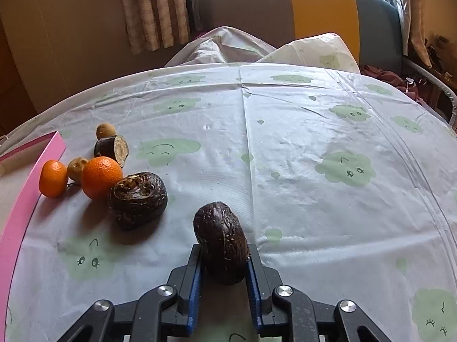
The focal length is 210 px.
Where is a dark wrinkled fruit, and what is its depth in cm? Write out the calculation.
Position in the image: (218, 228)
Edges: (211, 203), (233, 283)
Apparent span = √((233 - 211)² + (283 - 203)²) = 83 px
Real span ≈ 4.3 cm
Depth = focal length × real span / apparent span = 210 × 4.3 / 83 = 10.9 cm
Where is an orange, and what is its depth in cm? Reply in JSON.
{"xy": [101, 173], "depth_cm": 14.8}
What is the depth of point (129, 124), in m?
0.25
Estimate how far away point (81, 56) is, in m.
0.89
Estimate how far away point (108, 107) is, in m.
0.30
